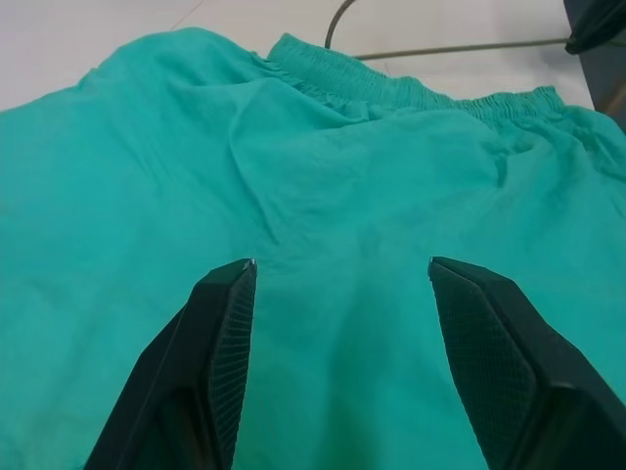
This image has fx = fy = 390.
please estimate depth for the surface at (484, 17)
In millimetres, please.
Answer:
362 millimetres
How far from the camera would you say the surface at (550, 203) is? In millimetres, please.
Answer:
216 millimetres
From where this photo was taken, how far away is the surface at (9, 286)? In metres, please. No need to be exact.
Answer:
0.17 metres
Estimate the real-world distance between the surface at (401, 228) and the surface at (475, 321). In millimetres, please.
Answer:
121 millimetres
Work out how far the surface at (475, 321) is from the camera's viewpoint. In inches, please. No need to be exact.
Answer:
3 inches
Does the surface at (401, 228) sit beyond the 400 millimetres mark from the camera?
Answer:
no
